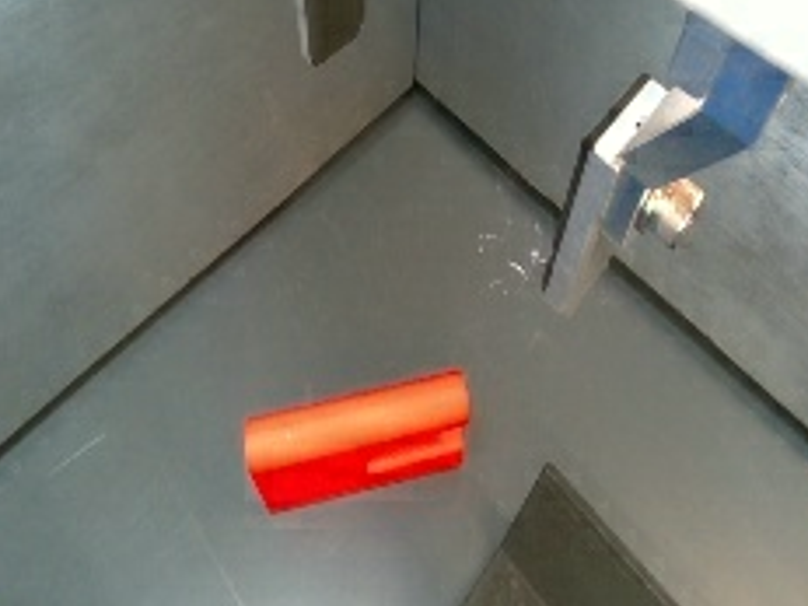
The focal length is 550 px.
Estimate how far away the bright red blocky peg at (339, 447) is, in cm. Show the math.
Real span ~ 9.9 cm
Endpoints: (246, 469), (467, 417)
Span in the image = sqrt((467 - 246)**2 + (469 - 417)**2) = 227 px
Distance from the camera = focal length * real span / span in the image = 550 * 9.9 / 227 = 24.0 cm
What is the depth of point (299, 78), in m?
0.360
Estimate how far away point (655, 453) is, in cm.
28.9
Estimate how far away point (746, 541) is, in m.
0.269
